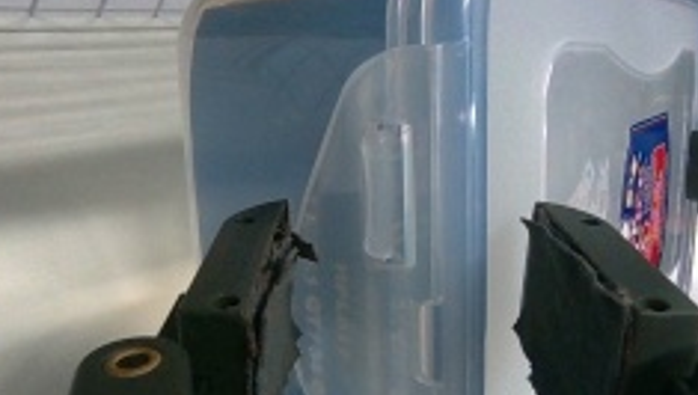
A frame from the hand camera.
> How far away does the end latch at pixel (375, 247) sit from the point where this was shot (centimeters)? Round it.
approximately 10 centimeters
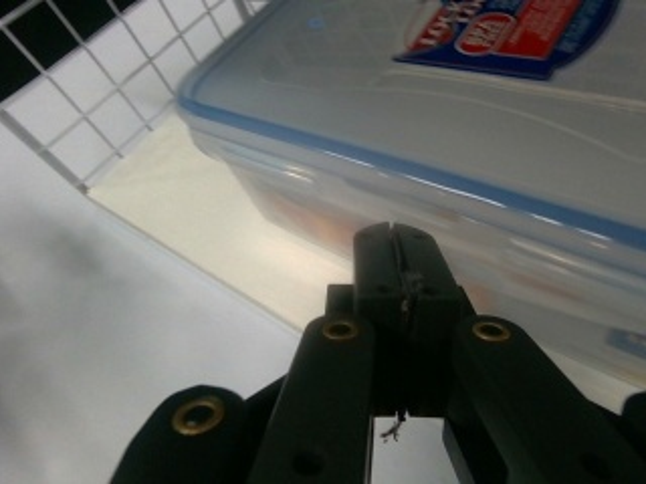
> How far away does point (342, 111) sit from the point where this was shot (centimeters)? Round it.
approximately 12 centimeters
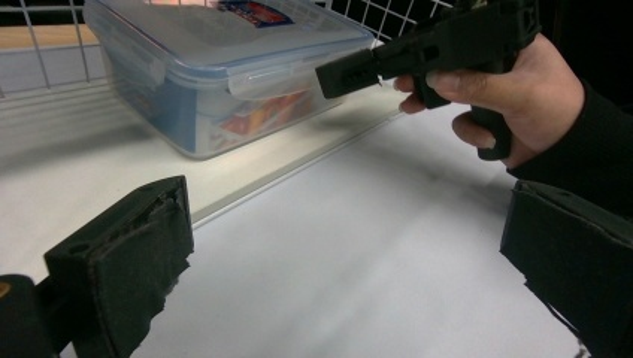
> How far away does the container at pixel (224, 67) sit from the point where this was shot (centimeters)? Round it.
approximately 18 centimeters
